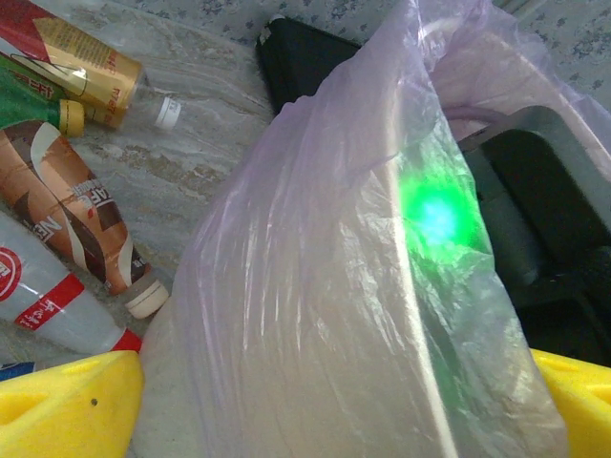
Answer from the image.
Depth reading at the spot at (56, 186)? Tell me briefly.
Depth: 26.1 centimetres.
How far away does the spot at (570, 211) sit from the point where this was shot? Tell me briefly.
Depth: 12.2 centimetres.
Depth of the spot at (306, 29) from the viewer? Tell me briefly.
51.9 centimetres or so.
distance camera the spot at (539, 257)
Tell me briefly.
Somewhere near 13.3 centimetres.
I'd like the distance from the camera to the spot at (46, 289). Answer in a sentence.
It's 24.4 centimetres away.
